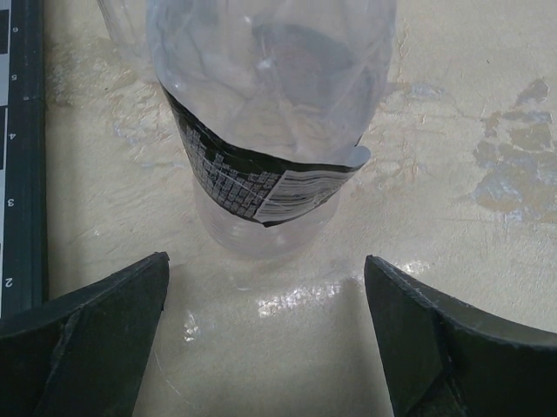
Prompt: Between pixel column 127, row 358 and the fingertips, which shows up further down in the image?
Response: Pixel column 127, row 358

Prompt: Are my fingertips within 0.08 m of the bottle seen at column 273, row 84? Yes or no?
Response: No

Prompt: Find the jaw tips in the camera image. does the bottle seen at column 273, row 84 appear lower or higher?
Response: Higher

